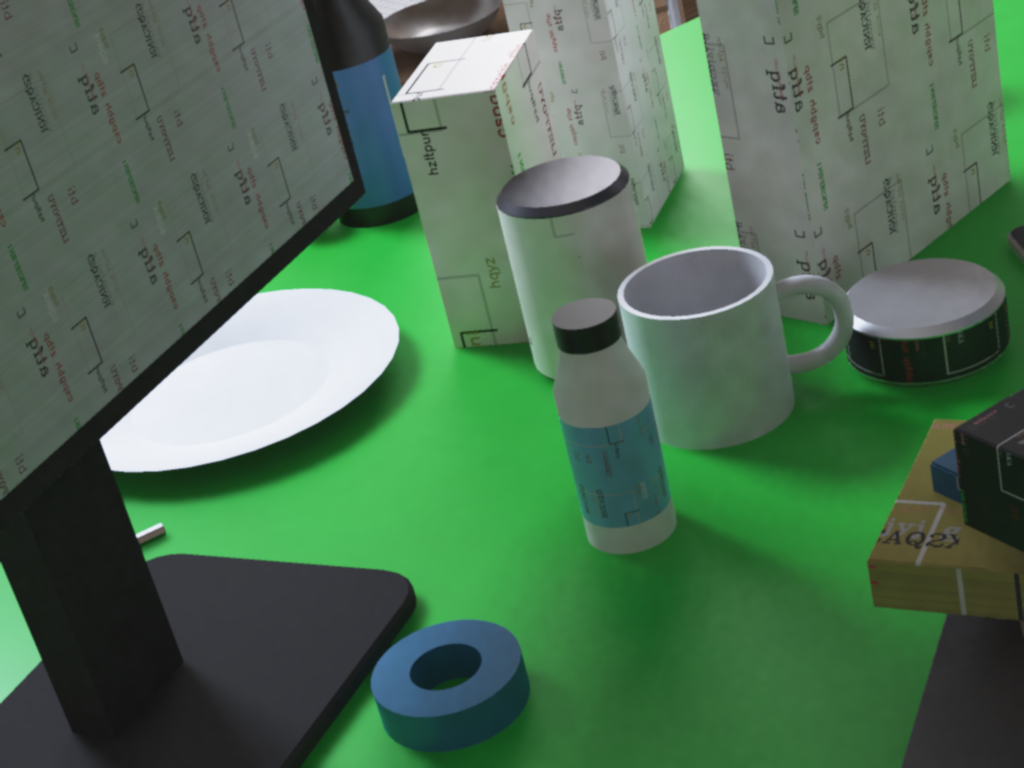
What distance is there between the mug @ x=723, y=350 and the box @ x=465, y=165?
21.1 cm
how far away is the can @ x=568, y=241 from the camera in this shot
97.6 cm
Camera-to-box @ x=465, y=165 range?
103.4 cm
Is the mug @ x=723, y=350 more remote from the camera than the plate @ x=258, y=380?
No
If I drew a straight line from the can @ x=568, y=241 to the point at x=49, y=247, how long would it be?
31.4 cm
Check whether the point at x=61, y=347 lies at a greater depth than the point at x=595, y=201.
No
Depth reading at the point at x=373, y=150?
126.8 cm
